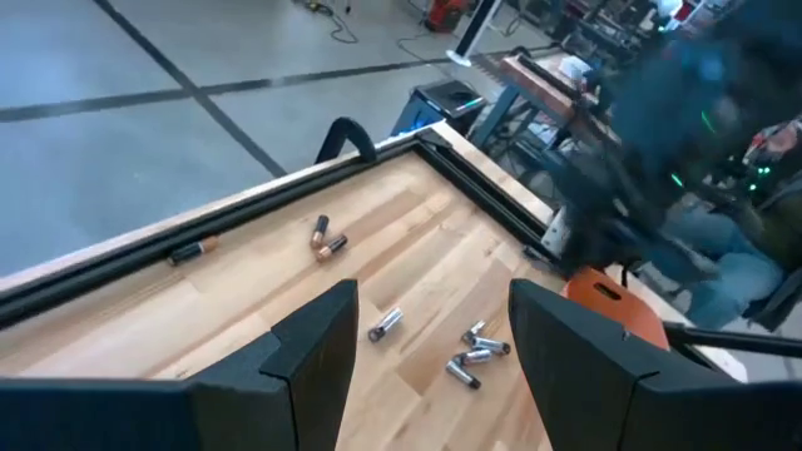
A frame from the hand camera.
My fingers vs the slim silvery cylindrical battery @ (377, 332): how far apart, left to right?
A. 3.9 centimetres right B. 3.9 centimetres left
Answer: B
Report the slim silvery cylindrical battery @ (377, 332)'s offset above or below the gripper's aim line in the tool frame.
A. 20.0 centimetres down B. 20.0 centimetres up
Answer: A
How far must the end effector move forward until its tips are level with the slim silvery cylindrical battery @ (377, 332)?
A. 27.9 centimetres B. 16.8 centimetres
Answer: A
